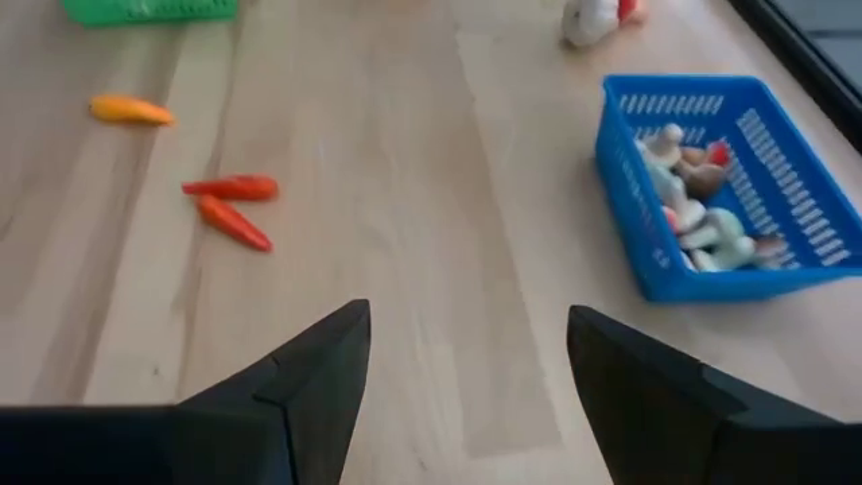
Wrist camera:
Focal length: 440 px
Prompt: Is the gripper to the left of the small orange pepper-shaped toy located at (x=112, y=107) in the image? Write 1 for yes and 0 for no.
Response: 0

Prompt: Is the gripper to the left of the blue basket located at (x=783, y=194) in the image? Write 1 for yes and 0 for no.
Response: 1

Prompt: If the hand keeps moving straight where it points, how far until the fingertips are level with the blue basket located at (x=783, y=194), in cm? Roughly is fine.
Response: 17

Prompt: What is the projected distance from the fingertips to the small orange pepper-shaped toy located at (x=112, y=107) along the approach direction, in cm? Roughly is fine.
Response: 22

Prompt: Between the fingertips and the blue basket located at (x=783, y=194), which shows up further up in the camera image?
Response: the blue basket located at (x=783, y=194)

